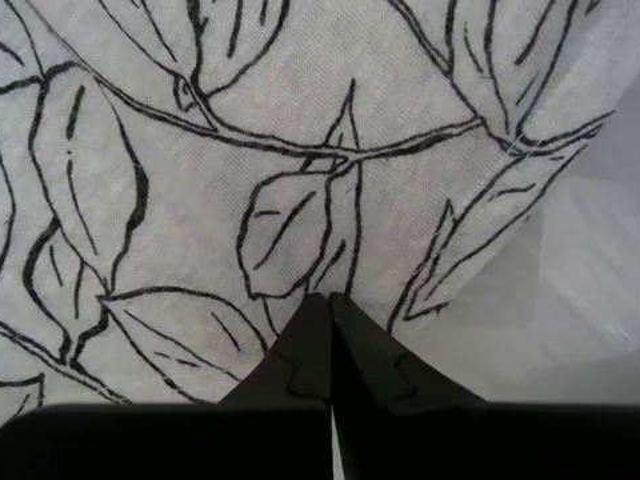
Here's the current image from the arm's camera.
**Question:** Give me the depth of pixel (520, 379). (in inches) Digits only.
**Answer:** 5

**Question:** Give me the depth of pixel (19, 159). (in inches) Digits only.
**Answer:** 4

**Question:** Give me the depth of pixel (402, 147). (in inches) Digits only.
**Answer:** 4

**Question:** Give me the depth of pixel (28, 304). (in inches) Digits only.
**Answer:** 4

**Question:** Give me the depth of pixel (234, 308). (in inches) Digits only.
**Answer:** 4

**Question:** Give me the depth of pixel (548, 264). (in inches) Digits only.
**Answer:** 4

